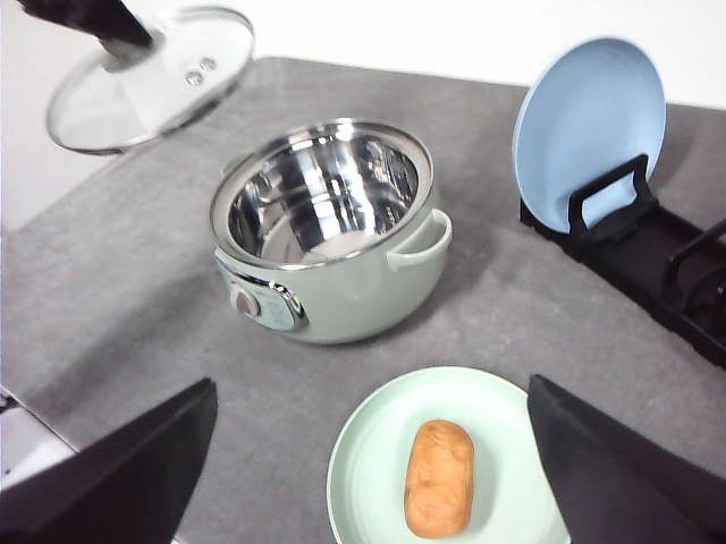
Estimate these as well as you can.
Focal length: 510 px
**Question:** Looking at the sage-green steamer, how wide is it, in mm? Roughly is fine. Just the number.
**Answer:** 216

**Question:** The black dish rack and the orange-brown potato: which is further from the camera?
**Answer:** black dish rack

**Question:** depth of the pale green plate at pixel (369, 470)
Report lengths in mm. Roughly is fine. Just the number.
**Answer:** 447

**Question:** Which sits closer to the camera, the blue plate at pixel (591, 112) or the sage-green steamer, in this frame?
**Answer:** sage-green steamer

